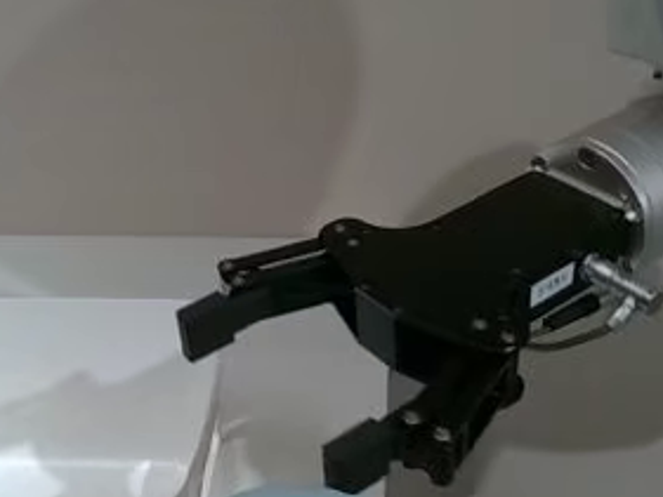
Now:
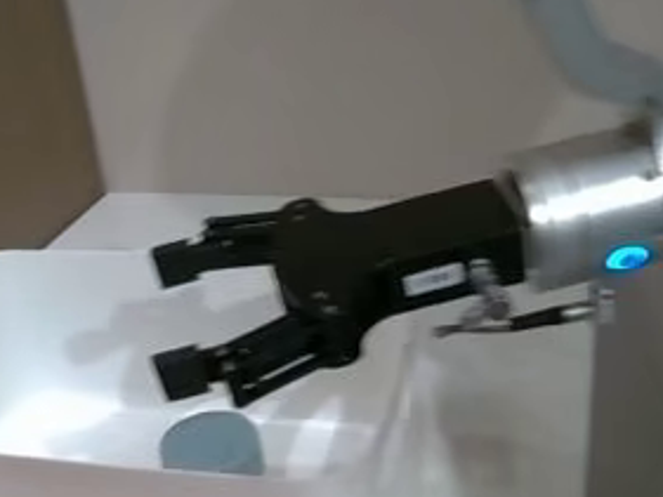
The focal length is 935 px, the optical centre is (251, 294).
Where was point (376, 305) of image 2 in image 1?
moved
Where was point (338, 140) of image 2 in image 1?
[140, 179]
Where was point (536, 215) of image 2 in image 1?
moved
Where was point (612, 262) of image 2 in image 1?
moved
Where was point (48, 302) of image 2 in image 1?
out of view
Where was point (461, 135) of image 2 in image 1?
[258, 174]
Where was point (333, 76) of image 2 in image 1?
[133, 117]
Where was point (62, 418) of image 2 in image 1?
out of view
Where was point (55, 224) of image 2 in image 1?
out of view
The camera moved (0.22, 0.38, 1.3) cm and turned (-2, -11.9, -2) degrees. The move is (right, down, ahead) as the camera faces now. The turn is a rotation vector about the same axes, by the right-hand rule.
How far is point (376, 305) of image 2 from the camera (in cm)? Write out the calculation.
Match in image 1: it moved, so can't triangulate
Depth by eye ~ 35.4 cm
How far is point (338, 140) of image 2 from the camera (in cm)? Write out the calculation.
Match in image 1: (140, 179)
Lens distortion: small
Without the rotation = (140, 179) rotated by (2, 11.9, 2) degrees = (340, 146)
Disparity in y = 146 - 140 = 6 px, too small to triangulate
Depth by eye ~ 84.9 cm
